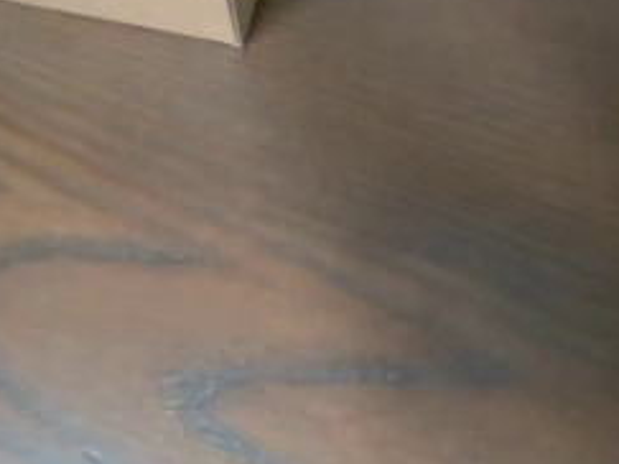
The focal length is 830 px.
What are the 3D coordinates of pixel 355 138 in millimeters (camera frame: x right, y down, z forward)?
(16, -34, 300)

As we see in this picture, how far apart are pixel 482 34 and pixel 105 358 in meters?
0.181

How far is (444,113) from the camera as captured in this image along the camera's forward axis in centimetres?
30.3

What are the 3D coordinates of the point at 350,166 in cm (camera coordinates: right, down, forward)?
(1.4, -2.3, 29.7)

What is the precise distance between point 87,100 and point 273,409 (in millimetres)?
133

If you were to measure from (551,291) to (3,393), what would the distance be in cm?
18.9

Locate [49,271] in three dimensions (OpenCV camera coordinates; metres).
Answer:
(-0.092, 0.014, 0.288)

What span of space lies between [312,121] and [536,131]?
0.080 m

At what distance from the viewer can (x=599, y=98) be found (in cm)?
30.3

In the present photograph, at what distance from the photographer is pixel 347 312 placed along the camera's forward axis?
28.3 cm

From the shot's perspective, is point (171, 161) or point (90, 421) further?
point (171, 161)

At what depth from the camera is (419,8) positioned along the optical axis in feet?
1.032

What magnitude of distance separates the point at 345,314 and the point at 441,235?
0.044 m

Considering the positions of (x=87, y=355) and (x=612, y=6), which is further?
(x=612, y=6)

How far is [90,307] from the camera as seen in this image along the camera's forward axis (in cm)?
28.5

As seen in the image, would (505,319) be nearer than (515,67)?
Yes

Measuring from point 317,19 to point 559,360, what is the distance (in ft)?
0.495

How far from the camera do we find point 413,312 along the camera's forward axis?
28.3 centimetres

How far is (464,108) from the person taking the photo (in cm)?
30.3

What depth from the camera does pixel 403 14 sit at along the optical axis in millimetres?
314

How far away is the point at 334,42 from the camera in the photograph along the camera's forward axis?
0.311m
